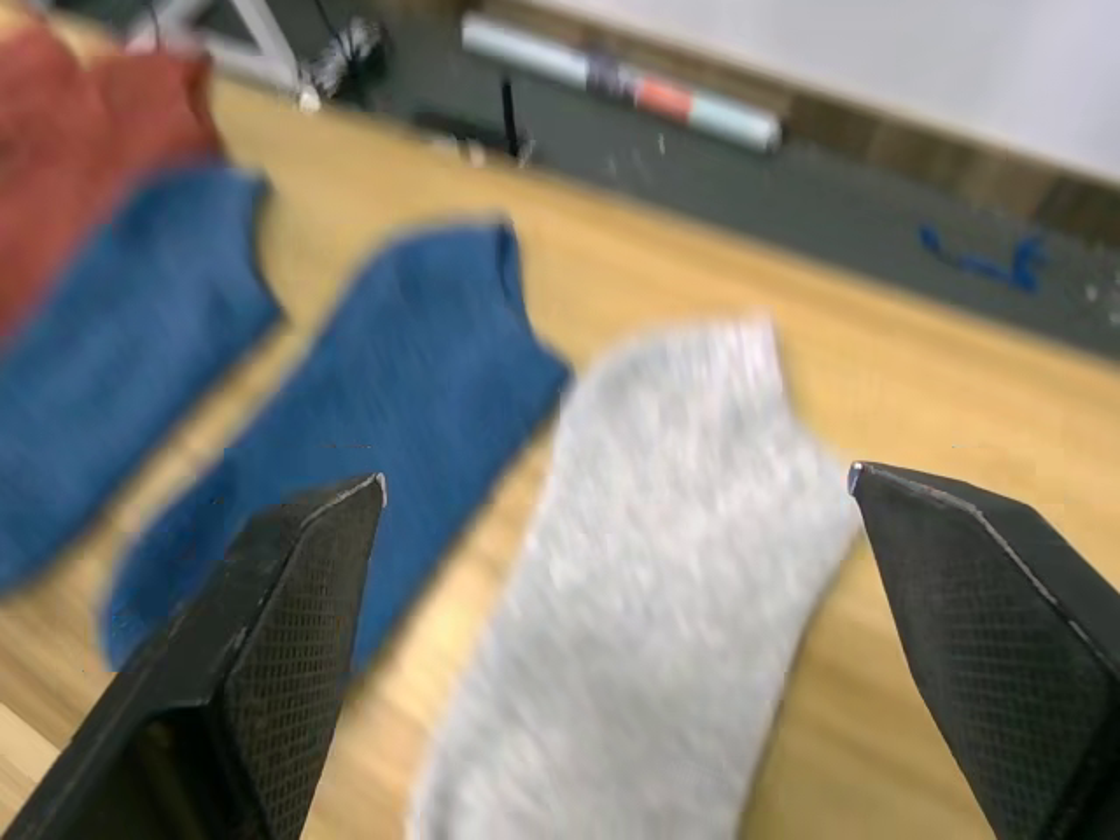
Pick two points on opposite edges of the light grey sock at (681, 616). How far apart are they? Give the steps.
True size: about 8.0 cm
Endpoints: (523, 554), (791, 659)
Size in pixels = sqrt((791 - 523)^2 + (659 - 554)^2) = 288 px
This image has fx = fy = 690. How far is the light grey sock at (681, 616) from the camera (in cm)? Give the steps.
Distance = focal length * true size / size in pixels = 690 * 8.0 / 288 = 19.2 cm
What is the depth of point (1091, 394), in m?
0.19
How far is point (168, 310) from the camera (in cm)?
26.3
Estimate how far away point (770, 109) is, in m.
1.06
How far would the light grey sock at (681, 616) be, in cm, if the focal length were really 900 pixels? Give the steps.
Distance = focal length * true size / size in pixels = 900 * 8.0 / 288 = 25.0 cm
